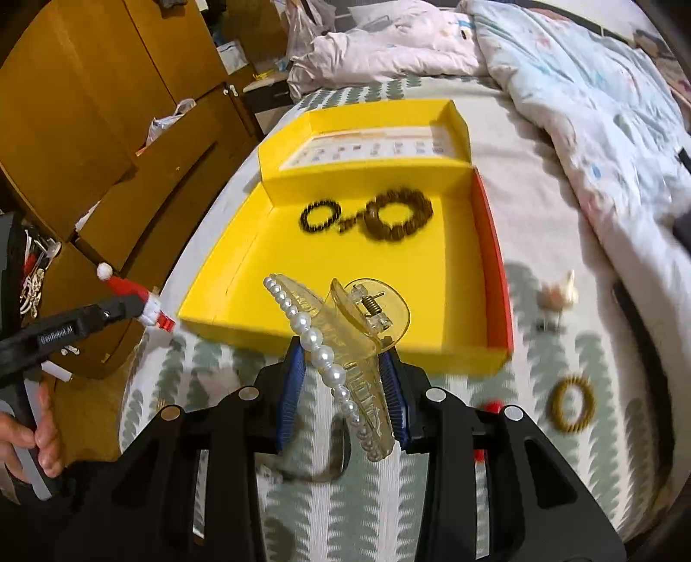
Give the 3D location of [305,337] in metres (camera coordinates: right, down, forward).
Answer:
(-0.015, 0.025, 0.110)

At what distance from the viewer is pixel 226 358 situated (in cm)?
29.8

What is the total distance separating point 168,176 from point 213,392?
0.968 metres

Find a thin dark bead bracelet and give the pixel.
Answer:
(319, 215)

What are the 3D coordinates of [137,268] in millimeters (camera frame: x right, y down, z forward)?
(-793, -36, 821)

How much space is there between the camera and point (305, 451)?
0.722 feet

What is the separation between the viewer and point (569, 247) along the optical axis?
0.256 meters

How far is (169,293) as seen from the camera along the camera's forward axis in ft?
1.325

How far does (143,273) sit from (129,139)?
0.601m

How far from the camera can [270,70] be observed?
1322 millimetres

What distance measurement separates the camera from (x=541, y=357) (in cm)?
19.7

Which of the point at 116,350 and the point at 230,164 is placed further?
the point at 230,164

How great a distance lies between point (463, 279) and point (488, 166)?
0.783 ft

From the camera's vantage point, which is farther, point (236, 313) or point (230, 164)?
point (230, 164)

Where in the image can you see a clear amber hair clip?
(358, 328)

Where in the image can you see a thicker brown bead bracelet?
[399, 213]

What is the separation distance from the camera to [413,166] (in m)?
0.334

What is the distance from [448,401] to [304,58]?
3.628ft

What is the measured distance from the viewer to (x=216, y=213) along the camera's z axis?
0.496m

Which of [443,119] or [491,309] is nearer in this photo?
[491,309]

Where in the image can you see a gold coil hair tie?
(572, 403)
